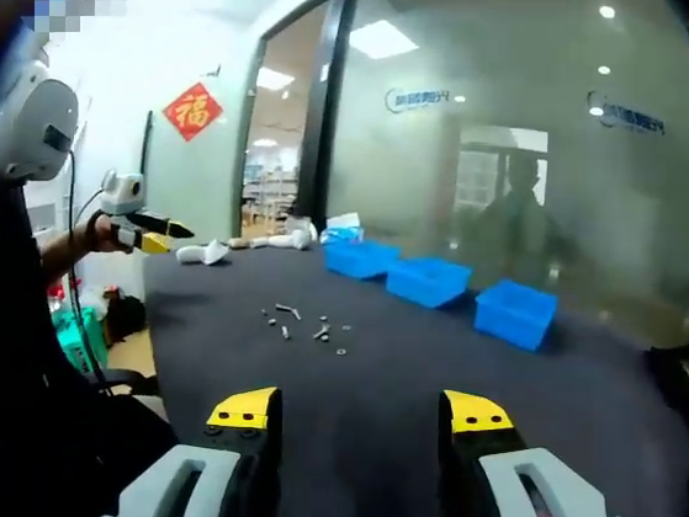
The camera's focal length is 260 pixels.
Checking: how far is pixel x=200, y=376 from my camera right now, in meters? 0.214 meters
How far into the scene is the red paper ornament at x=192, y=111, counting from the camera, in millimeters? 1361 millimeters
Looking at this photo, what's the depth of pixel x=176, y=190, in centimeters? 146.9 centimeters
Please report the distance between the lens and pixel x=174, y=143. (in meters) 1.360 meters
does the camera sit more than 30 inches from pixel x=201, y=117 yes
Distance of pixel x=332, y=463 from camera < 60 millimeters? no
